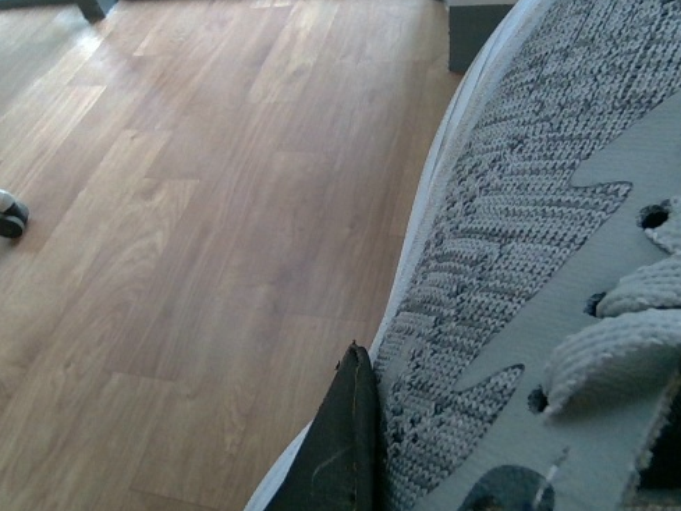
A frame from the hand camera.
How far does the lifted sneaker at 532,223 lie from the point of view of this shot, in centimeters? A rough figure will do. 8 centimeters
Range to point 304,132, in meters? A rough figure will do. 0.88 meters
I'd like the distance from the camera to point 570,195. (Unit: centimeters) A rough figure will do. 8 centimeters
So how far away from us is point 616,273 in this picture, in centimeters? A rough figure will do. 7 centimeters
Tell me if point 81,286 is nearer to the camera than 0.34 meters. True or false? false
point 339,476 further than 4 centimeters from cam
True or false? true
